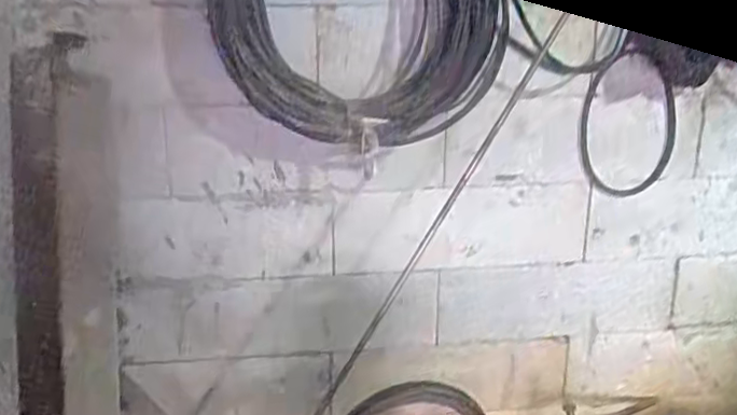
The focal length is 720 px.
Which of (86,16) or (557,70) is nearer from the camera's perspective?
(86,16)

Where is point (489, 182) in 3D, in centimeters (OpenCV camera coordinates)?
(25.9, -5.3, 152.8)

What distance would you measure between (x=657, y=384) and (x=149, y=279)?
4.108ft

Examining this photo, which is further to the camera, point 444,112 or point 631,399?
point 631,399

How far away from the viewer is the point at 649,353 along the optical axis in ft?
5.70

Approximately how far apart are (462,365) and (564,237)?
0.38 meters

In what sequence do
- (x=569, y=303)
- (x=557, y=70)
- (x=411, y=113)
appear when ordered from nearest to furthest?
(x=411, y=113) < (x=557, y=70) < (x=569, y=303)

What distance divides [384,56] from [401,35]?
5.7 centimetres

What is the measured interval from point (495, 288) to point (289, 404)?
53.7 cm

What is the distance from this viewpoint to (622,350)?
5.649 ft

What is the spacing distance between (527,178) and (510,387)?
514 millimetres

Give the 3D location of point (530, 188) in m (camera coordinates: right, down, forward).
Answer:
(0.354, -0.042, 1.565)

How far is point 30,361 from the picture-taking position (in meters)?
1.35

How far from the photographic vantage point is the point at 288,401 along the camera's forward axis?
63.93 inches

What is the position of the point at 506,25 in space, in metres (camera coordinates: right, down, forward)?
(0.260, -0.342, 1.347)

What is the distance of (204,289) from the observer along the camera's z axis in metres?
1.51

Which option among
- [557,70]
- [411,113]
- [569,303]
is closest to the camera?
[411,113]

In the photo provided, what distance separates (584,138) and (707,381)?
29.31 inches

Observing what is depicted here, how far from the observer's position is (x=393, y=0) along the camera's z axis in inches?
52.27

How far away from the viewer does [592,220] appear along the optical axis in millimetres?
1614

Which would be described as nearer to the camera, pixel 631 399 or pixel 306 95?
pixel 306 95

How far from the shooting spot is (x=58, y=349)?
4.422 feet

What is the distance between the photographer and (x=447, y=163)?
1.44 m
